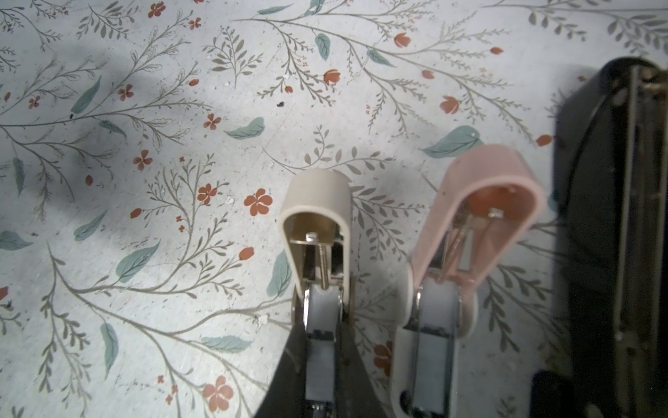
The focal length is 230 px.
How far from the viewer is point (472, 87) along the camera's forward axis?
0.14 m

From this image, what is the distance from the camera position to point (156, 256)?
0.14 m

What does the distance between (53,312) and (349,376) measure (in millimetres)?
191

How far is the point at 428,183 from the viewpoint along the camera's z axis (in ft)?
0.43

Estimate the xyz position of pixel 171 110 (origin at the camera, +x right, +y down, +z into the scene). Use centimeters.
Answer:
(-11.1, -6.4, 17.2)

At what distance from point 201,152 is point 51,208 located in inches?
4.55

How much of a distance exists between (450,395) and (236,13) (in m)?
0.26

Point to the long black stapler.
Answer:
[614,217]

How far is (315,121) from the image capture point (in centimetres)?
15.3

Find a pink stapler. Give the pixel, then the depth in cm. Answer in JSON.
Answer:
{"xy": [480, 181], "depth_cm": 6.1}

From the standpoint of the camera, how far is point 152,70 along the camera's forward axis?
0.18m

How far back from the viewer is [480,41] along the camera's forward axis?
151 mm

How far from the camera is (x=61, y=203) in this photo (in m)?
0.17

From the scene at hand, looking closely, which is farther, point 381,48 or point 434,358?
point 381,48

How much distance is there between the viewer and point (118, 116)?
178 millimetres

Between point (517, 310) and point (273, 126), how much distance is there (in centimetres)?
16.4

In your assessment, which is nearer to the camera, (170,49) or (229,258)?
(229,258)

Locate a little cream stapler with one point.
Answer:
(318,202)

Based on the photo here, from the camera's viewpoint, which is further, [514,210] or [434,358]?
[434,358]

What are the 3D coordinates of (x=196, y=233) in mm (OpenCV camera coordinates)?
(-77, 18, 145)
